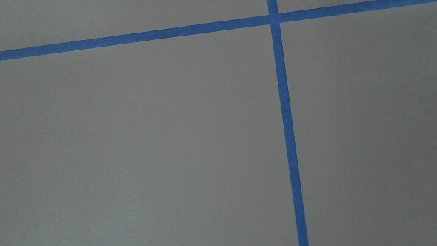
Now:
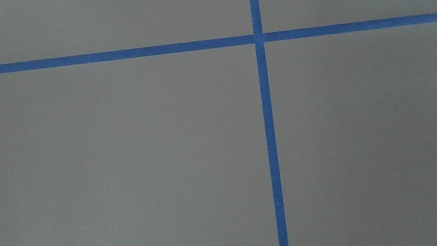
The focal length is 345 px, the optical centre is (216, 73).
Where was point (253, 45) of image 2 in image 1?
[269, 26]
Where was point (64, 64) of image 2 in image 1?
[74, 49]
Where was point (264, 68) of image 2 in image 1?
[280, 50]
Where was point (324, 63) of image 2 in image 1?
[343, 44]
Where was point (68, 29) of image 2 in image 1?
[77, 12]
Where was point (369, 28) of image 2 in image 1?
[391, 6]
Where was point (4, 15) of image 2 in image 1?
[13, 0]
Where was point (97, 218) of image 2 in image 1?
[110, 204]
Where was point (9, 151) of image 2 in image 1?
[21, 138]
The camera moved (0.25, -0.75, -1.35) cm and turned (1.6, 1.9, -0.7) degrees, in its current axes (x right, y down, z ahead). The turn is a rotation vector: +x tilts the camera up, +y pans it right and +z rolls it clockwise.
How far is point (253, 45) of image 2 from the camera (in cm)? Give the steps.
Same point in image 1: (269, 26)
Lens distortion: small
With the camera's turn undone = (269, 26) rotated by (-1.6, -1.9, 0.7) degrees = (258, 37)
Disparity in y = 37 − 45 = -8 px, too small to triangulate
Estimated depth ≈ 37.0 cm
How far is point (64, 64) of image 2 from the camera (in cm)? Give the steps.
Same point in image 1: (74, 49)
Lens distortion: small
With the camera's turn undone = (74, 49) rotated by (-1.6, -1.9, 0.7) degrees = (61, 57)
Disparity in y = 57 − 64 = -7 px, too small to triangulate
Estimated depth ≈ 37.3 cm
